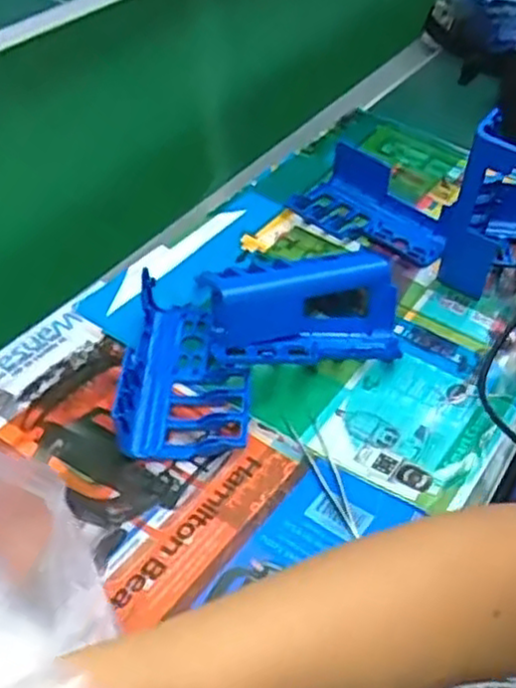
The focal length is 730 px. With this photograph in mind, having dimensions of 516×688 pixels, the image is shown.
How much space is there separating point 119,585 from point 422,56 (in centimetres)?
93.1

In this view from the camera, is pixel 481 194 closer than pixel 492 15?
Yes

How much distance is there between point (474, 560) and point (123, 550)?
0.246 m

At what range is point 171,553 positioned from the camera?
0.485 meters

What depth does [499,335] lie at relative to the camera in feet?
2.093

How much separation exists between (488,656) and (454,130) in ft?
2.400

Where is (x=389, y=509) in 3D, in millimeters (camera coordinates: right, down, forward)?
(93, 117, 507)

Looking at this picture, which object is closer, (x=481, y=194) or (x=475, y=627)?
(x=475, y=627)

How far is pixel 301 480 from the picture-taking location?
52.3 centimetres

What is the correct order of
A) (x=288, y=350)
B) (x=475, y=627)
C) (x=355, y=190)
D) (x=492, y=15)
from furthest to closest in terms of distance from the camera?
(x=492, y=15), (x=355, y=190), (x=288, y=350), (x=475, y=627)

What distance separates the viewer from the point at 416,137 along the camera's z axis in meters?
0.876

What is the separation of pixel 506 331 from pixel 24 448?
41.1 centimetres

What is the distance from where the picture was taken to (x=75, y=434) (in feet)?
1.815

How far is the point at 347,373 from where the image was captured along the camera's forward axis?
1.988 feet

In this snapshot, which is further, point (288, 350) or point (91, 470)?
point (288, 350)

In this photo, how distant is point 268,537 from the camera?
49.4cm

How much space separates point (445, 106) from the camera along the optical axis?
0.968 m

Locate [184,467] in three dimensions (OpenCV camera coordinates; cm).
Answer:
(-5.3, 9.0, 53.3)

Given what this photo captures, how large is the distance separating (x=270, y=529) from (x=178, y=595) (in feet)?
0.245

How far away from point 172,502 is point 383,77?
32.29 inches

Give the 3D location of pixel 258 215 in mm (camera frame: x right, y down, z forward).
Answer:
(2, -130, 753)

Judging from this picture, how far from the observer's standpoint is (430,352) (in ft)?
2.055

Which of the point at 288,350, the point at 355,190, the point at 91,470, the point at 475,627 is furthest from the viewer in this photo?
the point at 355,190
